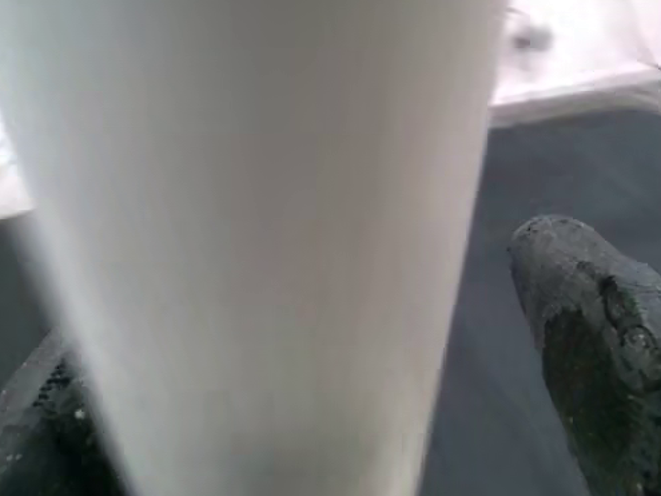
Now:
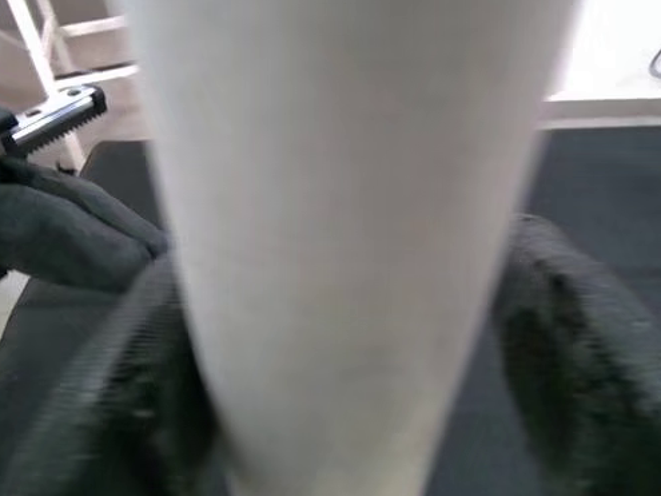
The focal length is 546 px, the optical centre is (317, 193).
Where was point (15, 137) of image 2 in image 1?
out of view
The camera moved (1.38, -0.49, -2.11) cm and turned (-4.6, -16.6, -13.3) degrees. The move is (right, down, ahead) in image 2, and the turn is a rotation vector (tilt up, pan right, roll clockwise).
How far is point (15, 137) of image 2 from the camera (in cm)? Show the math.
In image 1: out of view, so can't triangulate
Depth ≈ 20.7 cm
